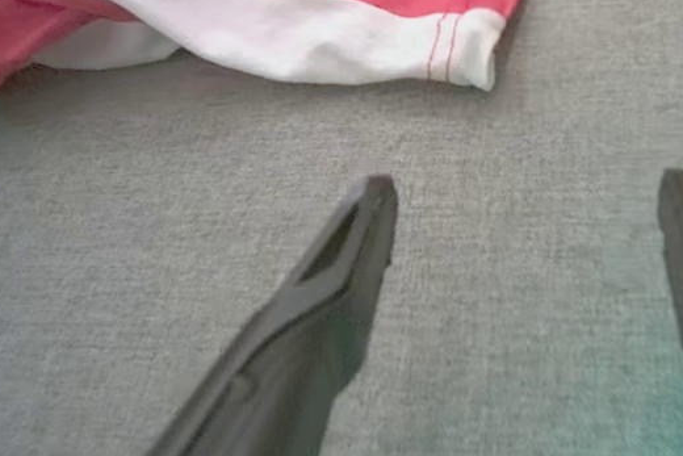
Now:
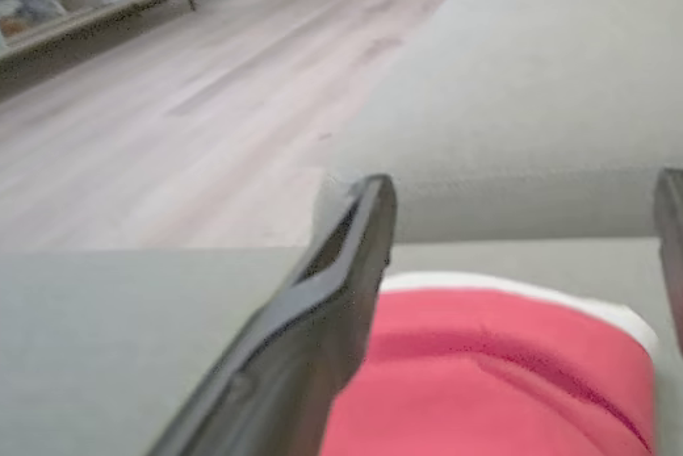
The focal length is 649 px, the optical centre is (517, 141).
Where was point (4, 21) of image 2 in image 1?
out of view
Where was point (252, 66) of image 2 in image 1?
out of view
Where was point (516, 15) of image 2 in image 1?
out of view
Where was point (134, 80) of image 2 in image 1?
out of view
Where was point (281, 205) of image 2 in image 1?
out of view
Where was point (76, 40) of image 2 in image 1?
out of view
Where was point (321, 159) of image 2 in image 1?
out of view
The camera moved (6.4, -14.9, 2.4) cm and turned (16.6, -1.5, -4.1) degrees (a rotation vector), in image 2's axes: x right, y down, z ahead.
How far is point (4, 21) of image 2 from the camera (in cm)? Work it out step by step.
Same point in image 1: out of view, so can't triangulate
Estimated depth ≈ 218.9 cm
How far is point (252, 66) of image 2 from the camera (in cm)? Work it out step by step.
Same point in image 1: out of view, so can't triangulate
Estimated depth ≈ 204.6 cm
